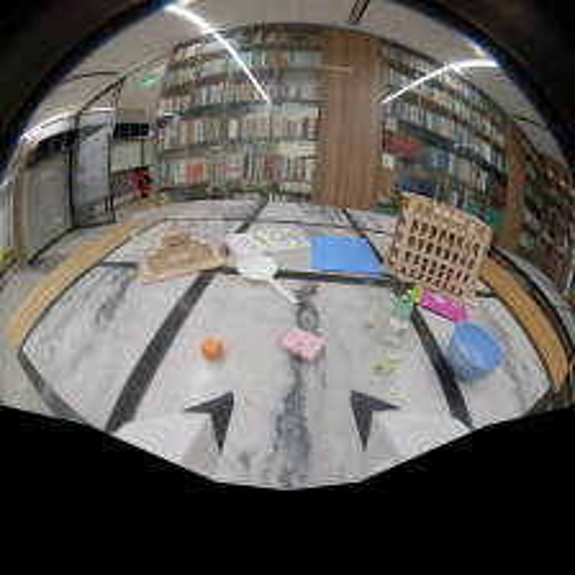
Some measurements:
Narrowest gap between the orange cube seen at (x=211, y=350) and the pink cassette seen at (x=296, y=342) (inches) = 4.2
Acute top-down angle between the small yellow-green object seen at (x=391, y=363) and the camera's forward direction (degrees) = 76
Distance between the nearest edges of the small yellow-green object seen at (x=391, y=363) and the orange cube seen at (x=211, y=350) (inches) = 10.8
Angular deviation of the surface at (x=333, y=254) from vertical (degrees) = 87
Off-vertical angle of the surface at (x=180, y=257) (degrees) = 5
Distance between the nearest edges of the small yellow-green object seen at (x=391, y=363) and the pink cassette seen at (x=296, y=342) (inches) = 4.0
